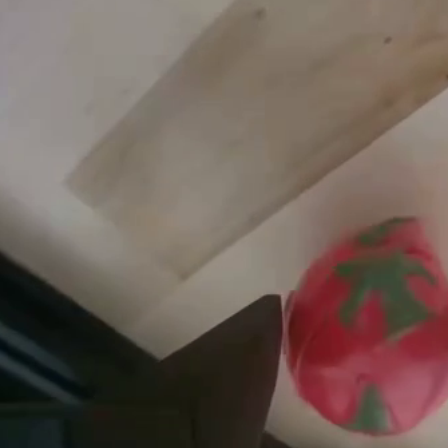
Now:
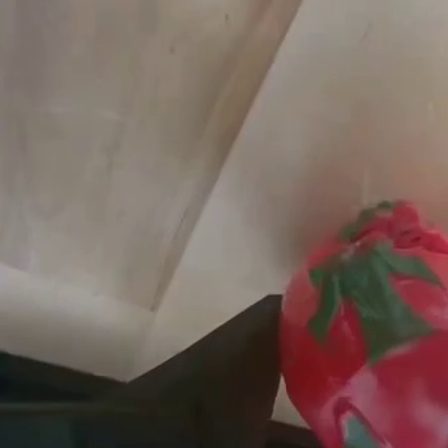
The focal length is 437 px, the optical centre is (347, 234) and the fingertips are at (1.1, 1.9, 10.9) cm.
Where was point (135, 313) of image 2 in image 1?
[165, 278]
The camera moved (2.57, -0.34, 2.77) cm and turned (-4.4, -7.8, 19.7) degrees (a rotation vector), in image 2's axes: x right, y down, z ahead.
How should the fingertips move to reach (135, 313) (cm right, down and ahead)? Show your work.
Same point in image 1: (165, 278)
Lens distortion: small
Corrected for the turn = (165, 278) rotated by (4.4, 7.8, -19.7) degrees = (250, 290)
Parallax in x = 250 − 135 = 115 px
Pixels from centre = 250 − 347 = -97 px
Depth = (focal length × move right − pixels from centre × move ahead) ÷ parallax = (437 × 2.57 − (-97) × 2.77) ÷ 115 = (1123.09 − (-268.69)) ÷ 115 = 1391.78 ÷ 115 = 12.1 cm
Right of the camera = (x − centre x) × depth ÷ focal length = (135 − 347) × 12.1 ÷ 437 = -5.9 cm
Down from the camera = (y − centre y) × depth ÷ focal length = (313 − 234) × 12.1 ÷ 437 = 2.2 cm
Offset = (right, down, depth) − fingertips = (-5.9, 2.2, 12.1) − (1.1, 1.9, 10.9) = (-7.0, 0.3, 1.2) cm
Would the fingertips close on that exact spot? no
